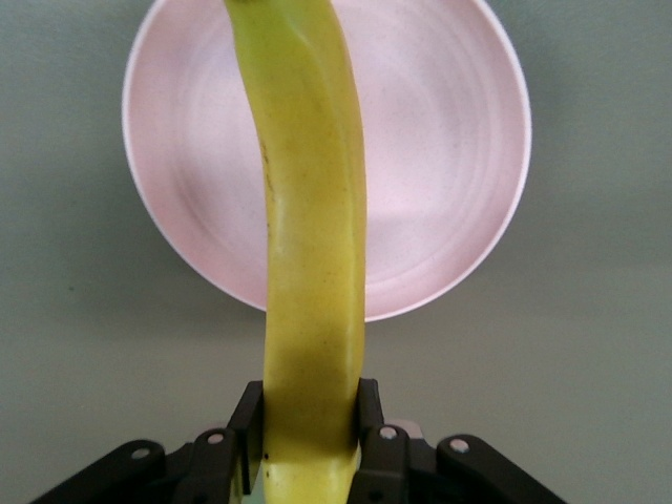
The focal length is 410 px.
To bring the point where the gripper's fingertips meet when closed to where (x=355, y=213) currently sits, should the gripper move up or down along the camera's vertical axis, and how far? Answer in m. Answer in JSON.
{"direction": "up", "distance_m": 0.072}

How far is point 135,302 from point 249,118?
0.17 metres

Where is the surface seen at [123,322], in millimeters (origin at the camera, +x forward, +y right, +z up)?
(306, -163, -52)

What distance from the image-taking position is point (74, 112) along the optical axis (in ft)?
0.73

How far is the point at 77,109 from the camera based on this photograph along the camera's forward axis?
0.726 ft

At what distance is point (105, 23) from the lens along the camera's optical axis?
197 millimetres

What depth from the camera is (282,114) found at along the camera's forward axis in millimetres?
119

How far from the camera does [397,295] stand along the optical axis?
23.8cm

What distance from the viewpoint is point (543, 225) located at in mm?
227

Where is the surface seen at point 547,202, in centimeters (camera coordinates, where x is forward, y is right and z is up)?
(22.0, 11.4, 2.8)

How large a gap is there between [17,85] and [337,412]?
240mm

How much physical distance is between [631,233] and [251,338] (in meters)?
0.25

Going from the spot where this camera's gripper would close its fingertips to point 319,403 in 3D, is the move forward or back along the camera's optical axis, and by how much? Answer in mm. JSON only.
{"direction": "back", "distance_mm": 32}

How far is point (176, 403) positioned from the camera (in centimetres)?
35.1

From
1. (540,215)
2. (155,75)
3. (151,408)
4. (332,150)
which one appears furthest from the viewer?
(151,408)

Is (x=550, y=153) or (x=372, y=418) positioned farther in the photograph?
(x=550, y=153)

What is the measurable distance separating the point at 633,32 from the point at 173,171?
22.9 cm

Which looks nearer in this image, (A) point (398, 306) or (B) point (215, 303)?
(A) point (398, 306)

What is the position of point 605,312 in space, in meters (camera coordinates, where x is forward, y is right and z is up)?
(0.253, 0.167, -0.037)

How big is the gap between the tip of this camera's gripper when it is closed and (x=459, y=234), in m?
0.12

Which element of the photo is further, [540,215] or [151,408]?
[151,408]

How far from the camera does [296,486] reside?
0.13 meters

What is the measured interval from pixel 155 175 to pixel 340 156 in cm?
13.9

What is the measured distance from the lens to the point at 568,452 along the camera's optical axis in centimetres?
32.7

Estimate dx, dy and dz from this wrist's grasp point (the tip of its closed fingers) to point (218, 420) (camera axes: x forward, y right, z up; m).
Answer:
(0.193, -0.095, -0.088)

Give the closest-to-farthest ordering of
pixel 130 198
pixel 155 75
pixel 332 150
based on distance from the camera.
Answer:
1. pixel 332 150
2. pixel 155 75
3. pixel 130 198

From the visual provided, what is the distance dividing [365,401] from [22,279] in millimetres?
287
